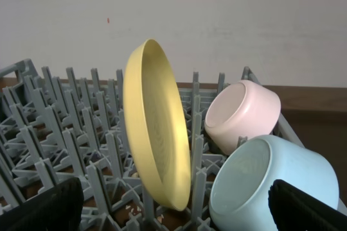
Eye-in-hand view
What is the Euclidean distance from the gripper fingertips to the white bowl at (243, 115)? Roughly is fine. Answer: About 197 mm from the white bowl at (243, 115).
